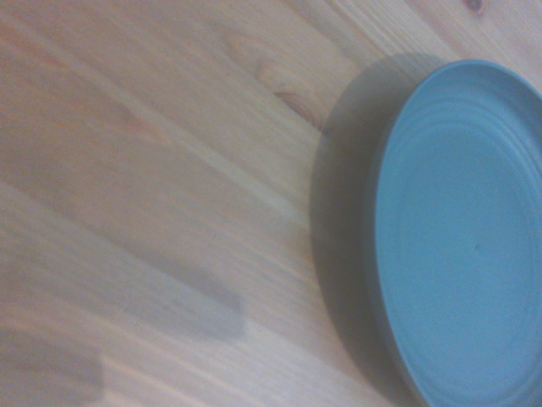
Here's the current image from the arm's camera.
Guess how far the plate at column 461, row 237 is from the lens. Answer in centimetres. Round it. The plate at column 461, row 237 has a depth from the camera of 28 cm.
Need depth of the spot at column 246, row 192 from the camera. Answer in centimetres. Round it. The scene depth at the spot at column 246, row 192 is 22 cm.
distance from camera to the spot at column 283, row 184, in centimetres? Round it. Along the camera's viewing axis, the spot at column 283, row 184 is 23 cm out.
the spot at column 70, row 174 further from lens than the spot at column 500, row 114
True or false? false
